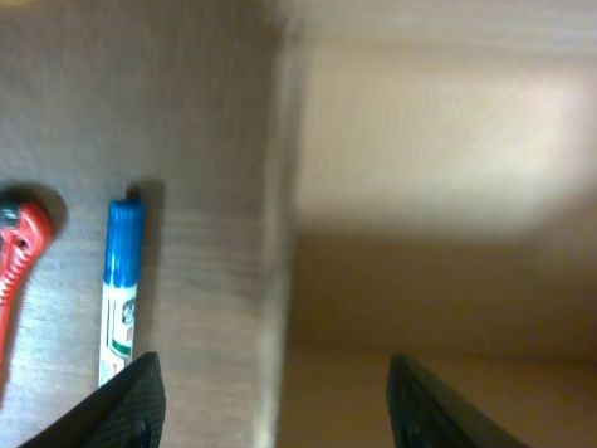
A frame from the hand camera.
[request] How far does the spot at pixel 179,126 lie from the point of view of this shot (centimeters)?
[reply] 16.6 centimeters
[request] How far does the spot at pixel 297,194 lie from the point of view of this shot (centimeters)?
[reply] 17.7 centimeters
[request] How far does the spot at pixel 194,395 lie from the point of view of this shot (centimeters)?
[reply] 21.8 centimeters
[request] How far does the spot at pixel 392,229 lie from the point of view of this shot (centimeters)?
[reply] 18.4 centimeters
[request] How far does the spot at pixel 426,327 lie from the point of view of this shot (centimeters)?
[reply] 20.2 centimeters
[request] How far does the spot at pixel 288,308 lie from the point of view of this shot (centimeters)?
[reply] 19.8 centimeters
